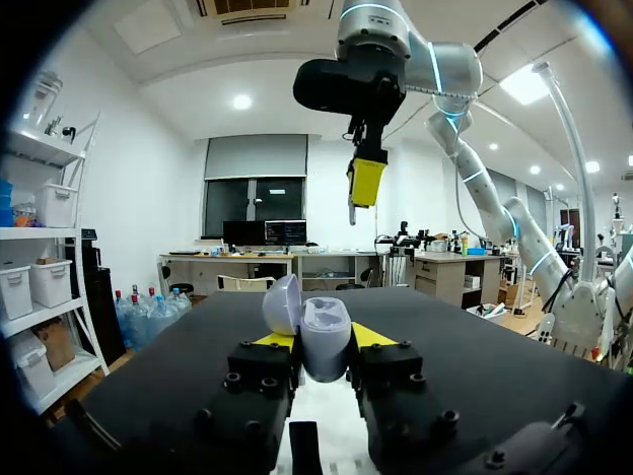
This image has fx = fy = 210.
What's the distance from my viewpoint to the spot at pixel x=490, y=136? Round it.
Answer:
205 centimetres
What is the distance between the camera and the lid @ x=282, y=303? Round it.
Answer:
11 centimetres
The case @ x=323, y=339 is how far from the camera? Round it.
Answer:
10 centimetres
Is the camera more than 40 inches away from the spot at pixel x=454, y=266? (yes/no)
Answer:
yes
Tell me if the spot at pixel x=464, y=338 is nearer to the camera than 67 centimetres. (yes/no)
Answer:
yes
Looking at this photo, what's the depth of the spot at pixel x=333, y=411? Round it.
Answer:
16 centimetres
